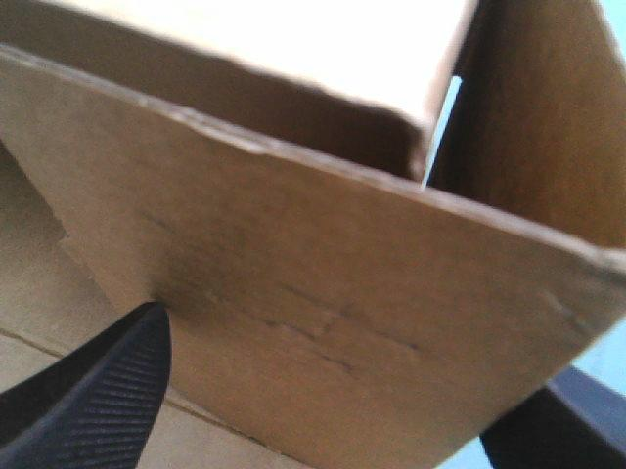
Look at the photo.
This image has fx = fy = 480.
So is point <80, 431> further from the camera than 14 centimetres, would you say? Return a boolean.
False
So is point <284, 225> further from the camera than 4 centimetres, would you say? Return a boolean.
True
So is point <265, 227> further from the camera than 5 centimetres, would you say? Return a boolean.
True
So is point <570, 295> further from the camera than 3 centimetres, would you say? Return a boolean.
True
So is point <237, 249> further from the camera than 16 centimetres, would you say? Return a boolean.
False
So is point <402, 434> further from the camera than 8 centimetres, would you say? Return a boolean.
True
